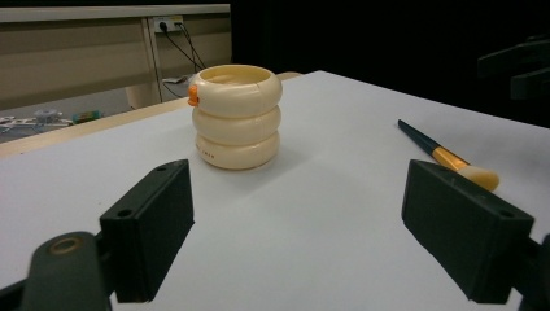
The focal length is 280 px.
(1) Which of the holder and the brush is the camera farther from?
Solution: The brush
